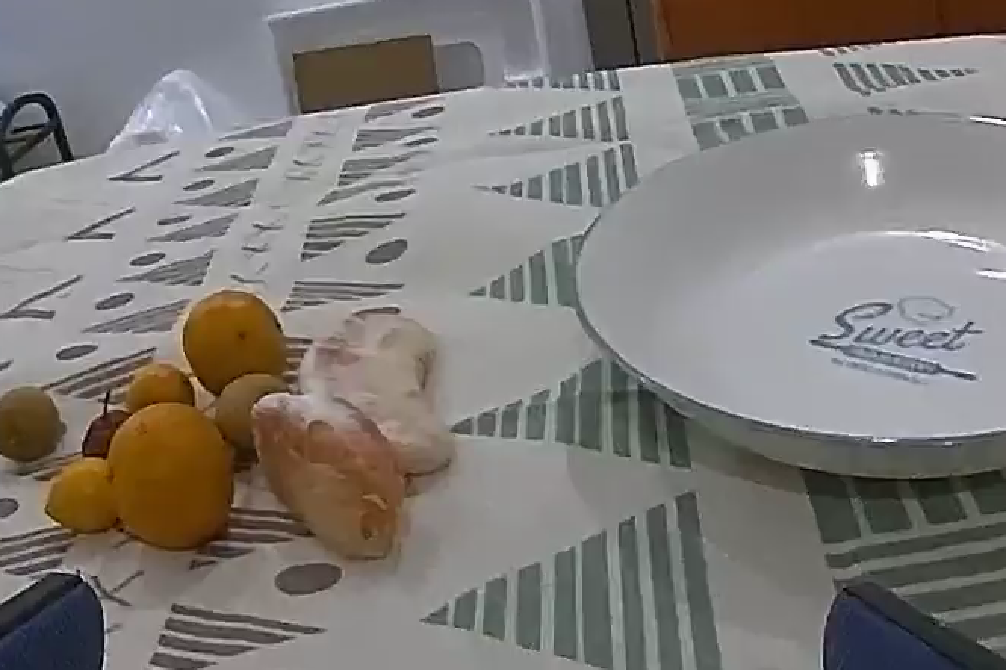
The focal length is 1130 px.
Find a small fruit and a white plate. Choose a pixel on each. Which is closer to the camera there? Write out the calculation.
Small fruit: pixel (168, 462), depth ≈ 32.0 cm
White plate: pixel (882, 297), depth ≈ 36.6 cm
Compare the depths: 32.0 < 36.6
Answer: small fruit
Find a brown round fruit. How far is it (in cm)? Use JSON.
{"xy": [26, 427], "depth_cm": 39.1}
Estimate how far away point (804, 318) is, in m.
0.365
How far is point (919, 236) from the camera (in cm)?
38.9
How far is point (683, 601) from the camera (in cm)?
27.1
